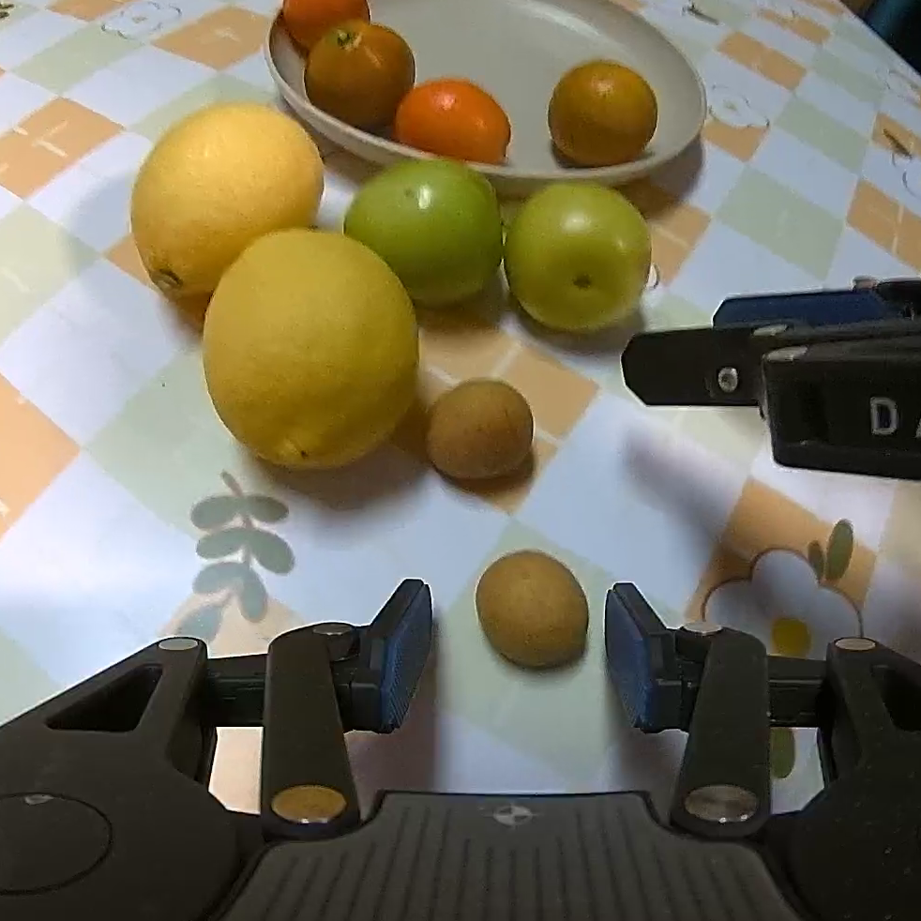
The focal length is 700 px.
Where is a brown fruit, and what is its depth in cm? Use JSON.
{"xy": [532, 603], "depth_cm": 15.2}
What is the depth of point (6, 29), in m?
0.269
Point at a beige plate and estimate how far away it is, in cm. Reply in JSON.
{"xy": [506, 28], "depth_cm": 31.7}
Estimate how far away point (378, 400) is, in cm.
16.0
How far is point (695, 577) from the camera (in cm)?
19.6
